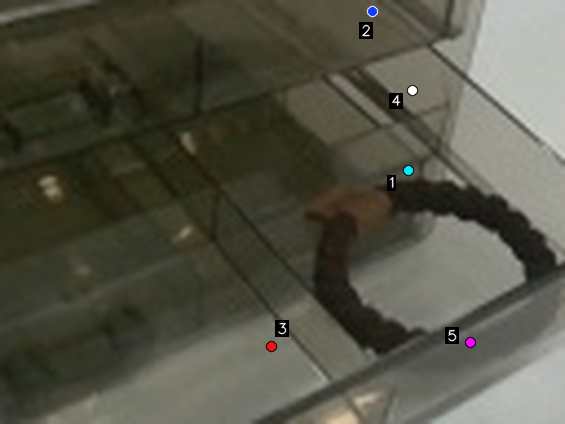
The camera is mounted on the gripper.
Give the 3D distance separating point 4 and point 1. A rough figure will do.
0.02 m
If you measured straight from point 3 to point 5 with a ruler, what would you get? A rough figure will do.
0.08 m
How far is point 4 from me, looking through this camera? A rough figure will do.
0.25 m
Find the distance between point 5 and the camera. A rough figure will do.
0.19 m
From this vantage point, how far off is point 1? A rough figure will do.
0.25 m
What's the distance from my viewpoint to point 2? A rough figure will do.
0.23 m
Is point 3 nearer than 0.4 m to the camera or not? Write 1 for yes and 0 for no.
1
